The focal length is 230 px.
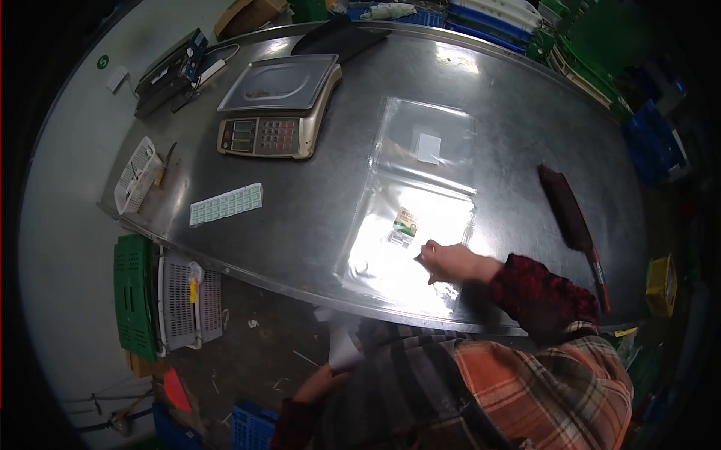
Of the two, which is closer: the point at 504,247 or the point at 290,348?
the point at 504,247

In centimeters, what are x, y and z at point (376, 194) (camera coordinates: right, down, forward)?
(2.5, -8.2, 53.9)

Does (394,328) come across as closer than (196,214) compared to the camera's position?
Yes

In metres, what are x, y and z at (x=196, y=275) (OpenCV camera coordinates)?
(-0.933, 0.256, 0.999)

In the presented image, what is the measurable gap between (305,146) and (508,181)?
54.4 centimetres

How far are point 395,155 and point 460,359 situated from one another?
1.571 feet

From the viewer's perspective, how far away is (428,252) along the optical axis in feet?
1.469

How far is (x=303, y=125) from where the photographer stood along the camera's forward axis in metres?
0.525

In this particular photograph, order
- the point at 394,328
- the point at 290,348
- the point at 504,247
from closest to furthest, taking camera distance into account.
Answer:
1. the point at 394,328
2. the point at 504,247
3. the point at 290,348

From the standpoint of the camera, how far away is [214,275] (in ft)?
4.030

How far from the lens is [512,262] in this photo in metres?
0.326

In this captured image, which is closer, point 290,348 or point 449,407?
point 449,407

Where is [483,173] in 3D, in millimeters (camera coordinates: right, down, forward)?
(308, -147, 537)

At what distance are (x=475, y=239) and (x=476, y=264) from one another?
0.128 m

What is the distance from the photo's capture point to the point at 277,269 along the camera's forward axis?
20.52 inches

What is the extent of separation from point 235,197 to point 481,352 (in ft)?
2.126

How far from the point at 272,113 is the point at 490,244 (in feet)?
2.108

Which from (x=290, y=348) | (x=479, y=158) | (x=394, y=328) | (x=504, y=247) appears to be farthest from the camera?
(x=290, y=348)

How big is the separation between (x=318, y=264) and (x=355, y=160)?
0.274 m

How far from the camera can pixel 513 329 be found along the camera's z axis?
1.341 feet

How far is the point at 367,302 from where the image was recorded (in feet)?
1.562

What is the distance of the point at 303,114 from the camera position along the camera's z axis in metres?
0.516

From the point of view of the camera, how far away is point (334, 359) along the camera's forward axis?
0.361 metres
